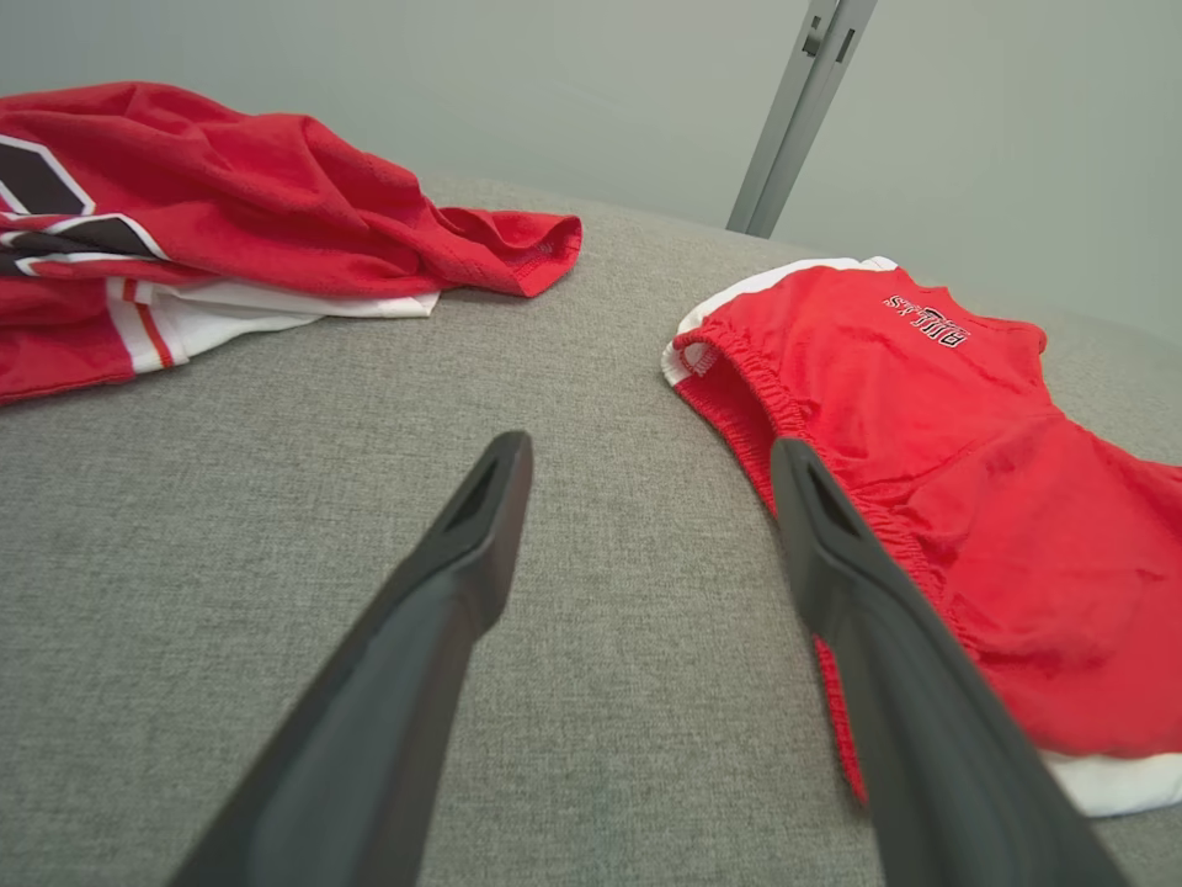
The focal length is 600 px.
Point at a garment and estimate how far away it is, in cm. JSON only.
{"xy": [105, 229], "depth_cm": 17.6}
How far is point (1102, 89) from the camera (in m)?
0.660
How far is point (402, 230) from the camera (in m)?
0.242
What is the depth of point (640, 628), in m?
0.180
